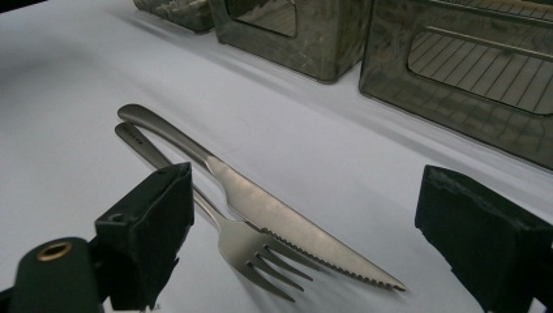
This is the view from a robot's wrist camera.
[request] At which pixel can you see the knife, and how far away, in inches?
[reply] (281, 215), 6 inches
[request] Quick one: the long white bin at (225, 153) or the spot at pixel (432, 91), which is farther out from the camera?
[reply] No long white bin in view, so I can't say.
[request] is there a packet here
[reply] no
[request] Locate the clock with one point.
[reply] I don't see a clock.
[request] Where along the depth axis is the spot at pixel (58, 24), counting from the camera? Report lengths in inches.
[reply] ~15 inches
